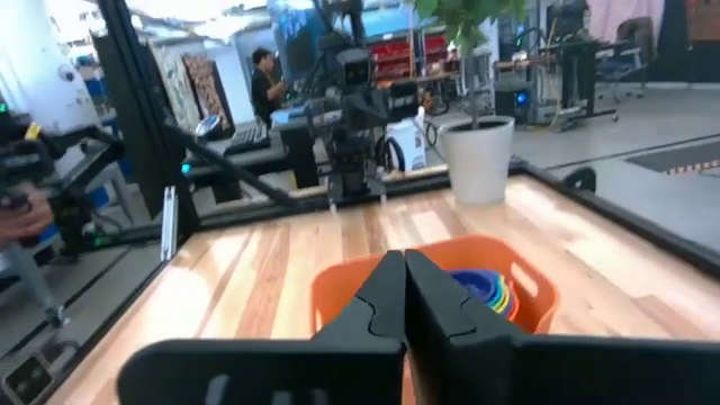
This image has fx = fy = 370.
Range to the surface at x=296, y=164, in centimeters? ~118.2 cm
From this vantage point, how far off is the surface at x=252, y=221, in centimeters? ~78.2 cm
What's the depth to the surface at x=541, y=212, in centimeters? ~61.7 cm
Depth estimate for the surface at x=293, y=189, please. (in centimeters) ~115.2 cm
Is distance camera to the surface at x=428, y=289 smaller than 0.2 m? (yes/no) Yes
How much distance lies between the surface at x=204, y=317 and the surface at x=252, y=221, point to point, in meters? ~0.322 m
